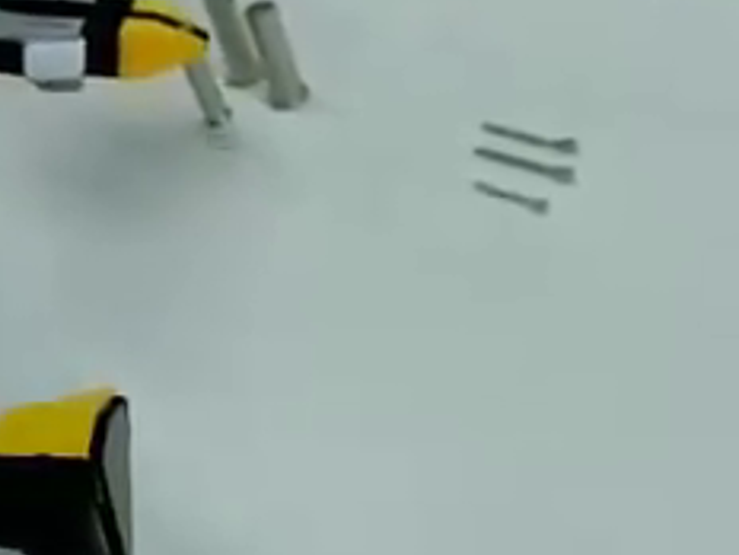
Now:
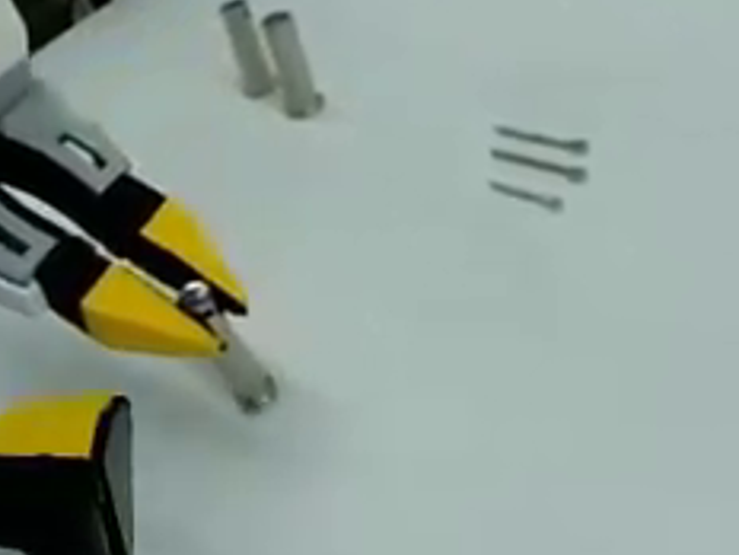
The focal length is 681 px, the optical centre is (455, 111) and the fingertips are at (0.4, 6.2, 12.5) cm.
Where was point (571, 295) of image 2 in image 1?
[557, 299]
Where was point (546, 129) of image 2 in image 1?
[534, 127]
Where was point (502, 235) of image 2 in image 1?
[489, 234]
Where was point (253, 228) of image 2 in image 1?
[238, 224]
